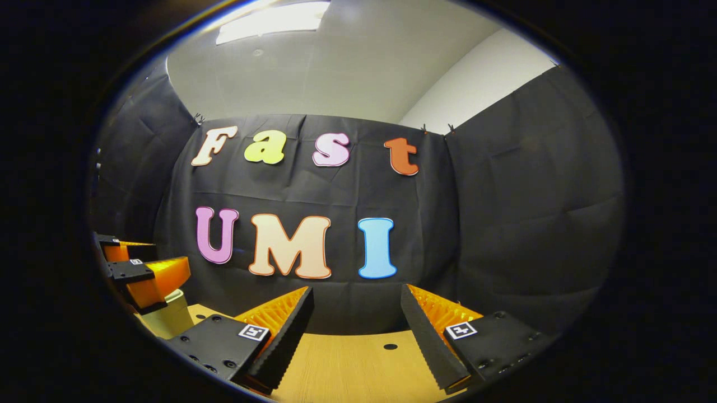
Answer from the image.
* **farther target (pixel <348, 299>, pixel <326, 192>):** pixel <326, 192>
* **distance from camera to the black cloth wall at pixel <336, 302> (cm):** 70.2
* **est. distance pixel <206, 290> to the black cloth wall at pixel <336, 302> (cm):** 66.7
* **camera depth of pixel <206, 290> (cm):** 62.1
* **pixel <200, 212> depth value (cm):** 69.3
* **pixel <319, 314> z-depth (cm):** 68.1
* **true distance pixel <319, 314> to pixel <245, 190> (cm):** 73.0
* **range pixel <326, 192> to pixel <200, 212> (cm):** 68.2
